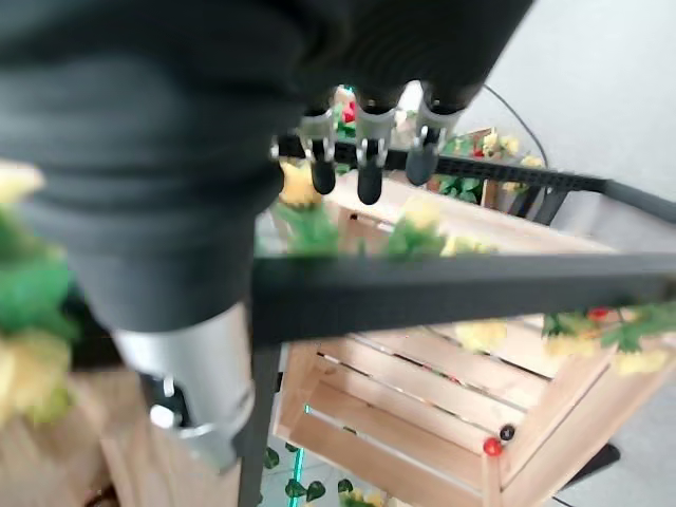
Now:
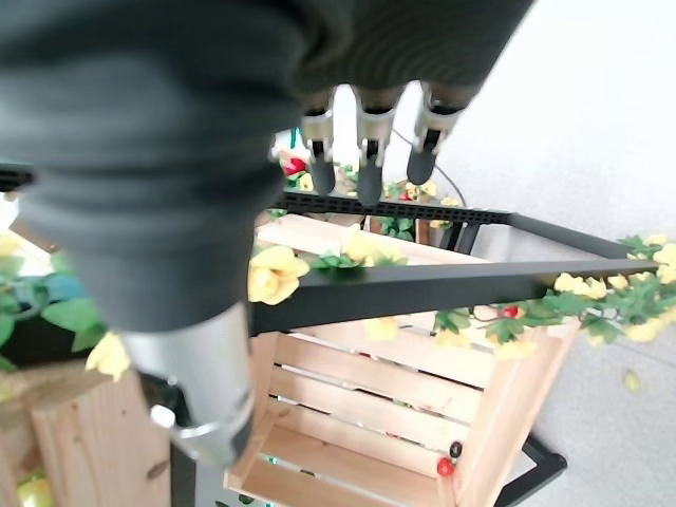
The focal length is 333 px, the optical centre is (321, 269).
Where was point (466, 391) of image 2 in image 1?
[529, 378]
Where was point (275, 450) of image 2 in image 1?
[320, 405]
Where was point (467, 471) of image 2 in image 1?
[518, 457]
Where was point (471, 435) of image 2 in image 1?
[528, 422]
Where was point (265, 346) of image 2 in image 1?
hidden
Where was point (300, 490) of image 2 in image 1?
[342, 447]
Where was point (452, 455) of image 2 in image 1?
[502, 437]
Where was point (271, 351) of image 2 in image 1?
hidden
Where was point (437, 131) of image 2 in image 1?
on the gripper
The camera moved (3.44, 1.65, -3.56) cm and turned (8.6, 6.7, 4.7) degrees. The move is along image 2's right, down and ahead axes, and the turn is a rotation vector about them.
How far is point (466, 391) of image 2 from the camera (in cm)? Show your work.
In image 1: (529, 378)
Lens distortion: small
Corrected for the turn = (529, 378) rotated by (-8.6, -6.7, -4.7) degrees = (498, 411)
Disparity in x = 498 - 466 = 32 px
Pixels from centre = 498 - 321 = 177 px
Depth = (focal length × move right - pixels from centre × move ahead) / disparity = (333 × 3.44 - 177 × (-3.56)) / 32 = (1145.52 - (-630.12)) / 32 = 1775.64 / 32 = 55.5 cm
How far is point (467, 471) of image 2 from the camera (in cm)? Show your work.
In image 1: (518, 457)
Lens distortion: small
Corrected for the turn = (518, 457) rotated by (-8.6, -6.7, -4.7) degrees = (501, 497)
Disparity in x = 501 - 467 = 34 px
Pixels from centre = 501 - 321 = 180 px
Depth = (focal length × move right - pixels from centre × move ahead) / disparity = (333 × 3.44 - 180 × (-3.56)) / 34 = (1145.52 - (-640.8)) / 34 = 1786.32 / 34 = 52.5 cm
